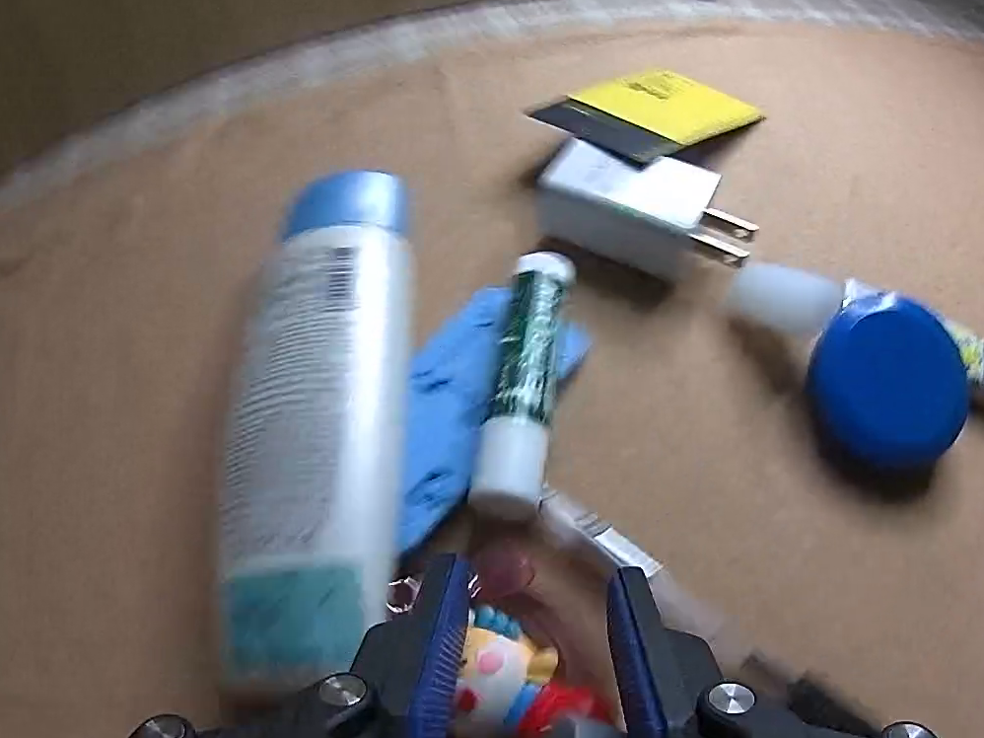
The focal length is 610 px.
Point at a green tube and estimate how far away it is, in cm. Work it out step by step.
Pixel: (524, 378)
Edges: (494, 379), (558, 392)
Apparent size = √((558 − 494)² + (392 − 379)²) = 65 px
True size ≈ 1.6 cm
Depth = focal length × true size ÷ apparent size = 610 × 1.6 ÷ 65 = 15.0 cm
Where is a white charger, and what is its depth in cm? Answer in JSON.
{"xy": [633, 204], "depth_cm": 16.5}
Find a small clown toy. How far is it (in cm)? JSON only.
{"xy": [510, 680], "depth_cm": 11.3}
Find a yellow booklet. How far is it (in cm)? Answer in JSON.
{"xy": [667, 106], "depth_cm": 20.7}
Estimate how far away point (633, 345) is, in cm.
17.2
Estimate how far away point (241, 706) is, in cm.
12.8
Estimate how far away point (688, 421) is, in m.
0.161
